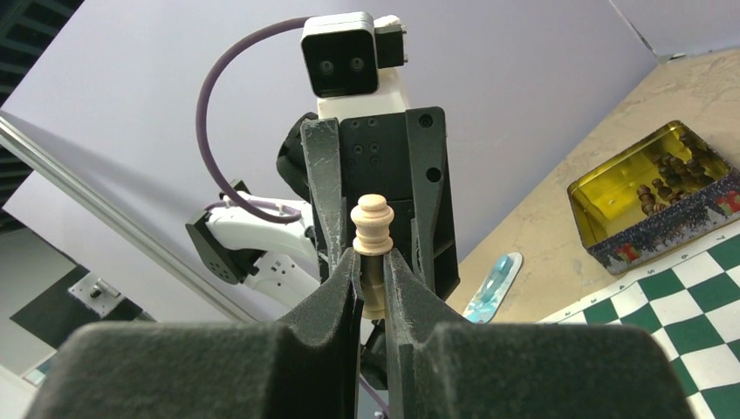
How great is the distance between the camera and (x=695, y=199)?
0.404 metres

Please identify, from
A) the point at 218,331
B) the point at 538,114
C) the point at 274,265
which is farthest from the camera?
the point at 538,114

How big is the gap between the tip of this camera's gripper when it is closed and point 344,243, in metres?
0.034

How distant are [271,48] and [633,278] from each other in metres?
0.725

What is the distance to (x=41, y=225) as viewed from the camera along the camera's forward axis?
37.83 inches

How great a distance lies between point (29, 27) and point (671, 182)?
11.122 ft

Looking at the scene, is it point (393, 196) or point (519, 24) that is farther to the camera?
point (519, 24)

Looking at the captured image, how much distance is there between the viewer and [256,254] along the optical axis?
0.523 m

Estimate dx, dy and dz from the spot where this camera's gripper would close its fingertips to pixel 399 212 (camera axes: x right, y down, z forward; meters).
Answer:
(0.014, -0.017, 0.071)

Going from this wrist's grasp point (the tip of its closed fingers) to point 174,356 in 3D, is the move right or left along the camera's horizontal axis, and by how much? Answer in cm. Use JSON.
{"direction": "left", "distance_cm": 1.6}

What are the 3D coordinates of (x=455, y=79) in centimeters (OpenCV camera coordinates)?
(16.2, -28.3, 78.7)

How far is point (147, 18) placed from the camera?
72.7 cm

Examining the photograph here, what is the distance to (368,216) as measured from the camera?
133 millimetres

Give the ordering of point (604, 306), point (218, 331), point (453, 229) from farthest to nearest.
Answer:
1. point (604, 306)
2. point (453, 229)
3. point (218, 331)

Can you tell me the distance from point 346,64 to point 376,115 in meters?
0.035

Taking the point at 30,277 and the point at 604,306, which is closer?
the point at 604,306

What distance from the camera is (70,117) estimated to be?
76.4 cm

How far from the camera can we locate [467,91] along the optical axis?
2.604 ft

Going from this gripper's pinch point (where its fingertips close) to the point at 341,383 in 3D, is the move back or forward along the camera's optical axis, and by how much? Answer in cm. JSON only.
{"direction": "back", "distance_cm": 9.6}

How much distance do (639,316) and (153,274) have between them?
1.030m

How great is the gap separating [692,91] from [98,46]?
108.4cm

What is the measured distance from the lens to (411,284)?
102mm

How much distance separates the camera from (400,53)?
0.718 ft

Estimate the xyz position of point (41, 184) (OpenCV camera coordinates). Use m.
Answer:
(-0.828, -0.077, 0.923)

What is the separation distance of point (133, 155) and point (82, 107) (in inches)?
5.15

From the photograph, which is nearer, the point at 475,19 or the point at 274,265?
the point at 274,265

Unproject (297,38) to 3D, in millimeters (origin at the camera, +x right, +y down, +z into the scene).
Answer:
(-159, -352, 749)
